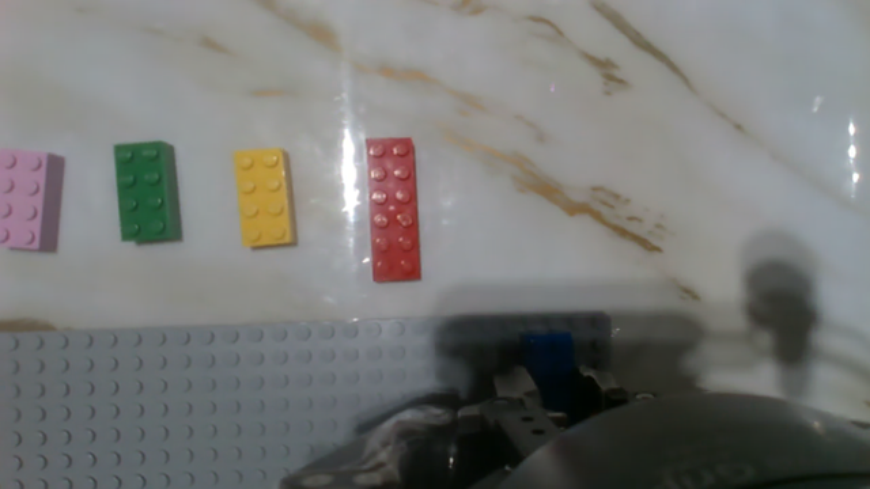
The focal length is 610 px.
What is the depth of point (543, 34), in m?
0.219
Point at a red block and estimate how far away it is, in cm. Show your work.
Position in the image: (390, 165)
Opposite edges: (390, 139), (397, 280)
Size in the image = sqrt((397 - 390)^2 + (280 - 139)^2) = 141 px
True size ≈ 4.8 cm
Depth = focal length * true size / size in the image = 610 * 4.8 / 141 = 20.8 cm
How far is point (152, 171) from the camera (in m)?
0.203
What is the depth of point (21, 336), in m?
0.206
